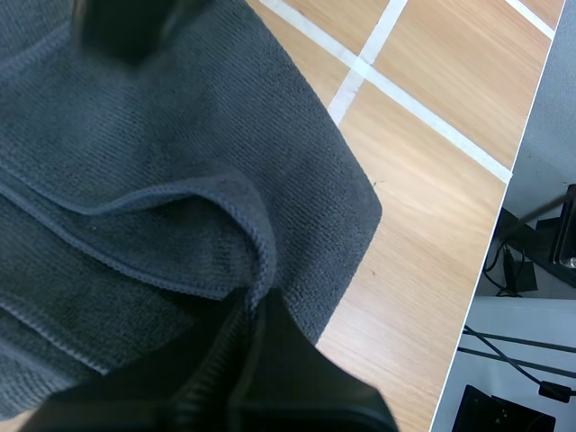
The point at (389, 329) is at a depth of 213 mm.
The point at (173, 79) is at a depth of 185 mm.
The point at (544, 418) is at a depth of 547 mm.
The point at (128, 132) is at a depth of 172 mm.
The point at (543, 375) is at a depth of 577 mm.
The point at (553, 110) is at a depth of 714 mm.
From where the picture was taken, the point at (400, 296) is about 220 mm away.
